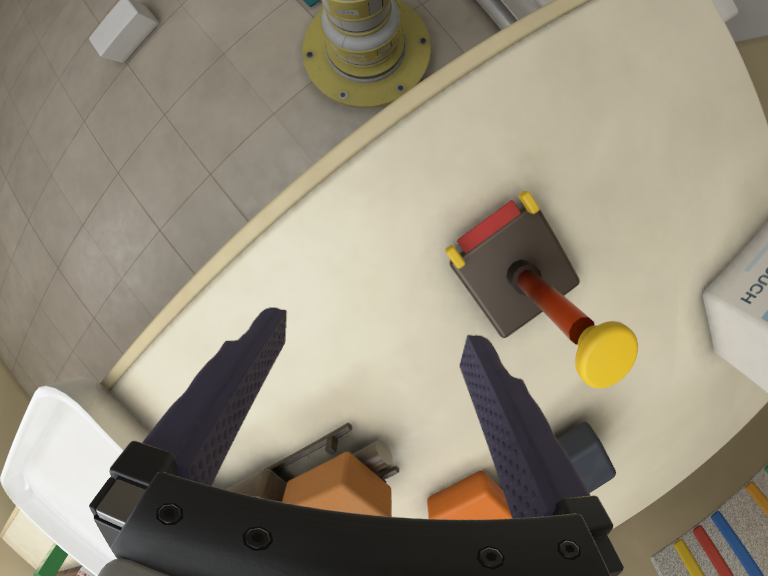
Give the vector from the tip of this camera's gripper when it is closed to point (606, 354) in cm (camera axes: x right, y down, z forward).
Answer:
(13.7, 1.7, 2.7)

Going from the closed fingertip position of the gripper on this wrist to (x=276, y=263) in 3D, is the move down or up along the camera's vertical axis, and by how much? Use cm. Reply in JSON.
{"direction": "up", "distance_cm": 4.9}

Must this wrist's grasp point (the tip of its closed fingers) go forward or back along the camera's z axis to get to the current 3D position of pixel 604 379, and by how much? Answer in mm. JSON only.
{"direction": "forward", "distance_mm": 33}

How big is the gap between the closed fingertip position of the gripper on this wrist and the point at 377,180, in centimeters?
23.3

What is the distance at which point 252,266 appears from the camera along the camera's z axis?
15.35 inches

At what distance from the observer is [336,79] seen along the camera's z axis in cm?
107.2

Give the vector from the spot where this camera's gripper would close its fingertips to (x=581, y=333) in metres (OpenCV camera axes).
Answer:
(0.143, 0.009, 0.070)

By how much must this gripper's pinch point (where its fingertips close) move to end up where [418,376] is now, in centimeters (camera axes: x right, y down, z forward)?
(4.4, 8.1, 26.5)

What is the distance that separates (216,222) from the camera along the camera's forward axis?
1271mm

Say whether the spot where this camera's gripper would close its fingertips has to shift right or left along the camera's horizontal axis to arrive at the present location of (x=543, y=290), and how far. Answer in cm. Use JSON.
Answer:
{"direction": "right", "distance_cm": 13.7}

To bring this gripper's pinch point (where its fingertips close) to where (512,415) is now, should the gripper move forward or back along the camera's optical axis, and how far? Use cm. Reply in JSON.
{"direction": "back", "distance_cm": 6.0}

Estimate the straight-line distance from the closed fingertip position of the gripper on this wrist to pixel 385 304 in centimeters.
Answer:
23.6

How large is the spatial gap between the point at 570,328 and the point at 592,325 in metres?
0.02

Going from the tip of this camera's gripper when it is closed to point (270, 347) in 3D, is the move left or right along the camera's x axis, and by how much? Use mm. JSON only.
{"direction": "left", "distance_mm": 40}

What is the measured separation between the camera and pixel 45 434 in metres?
0.49

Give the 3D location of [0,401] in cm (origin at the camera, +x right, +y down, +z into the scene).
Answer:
(-241.8, 71.6, 138.5)

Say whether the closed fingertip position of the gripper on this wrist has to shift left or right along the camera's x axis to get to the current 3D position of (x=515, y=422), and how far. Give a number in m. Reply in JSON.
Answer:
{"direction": "right", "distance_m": 0.044}

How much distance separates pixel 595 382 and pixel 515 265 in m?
0.17

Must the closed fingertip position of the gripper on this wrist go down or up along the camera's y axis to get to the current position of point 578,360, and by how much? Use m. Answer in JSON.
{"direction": "down", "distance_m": 0.020}
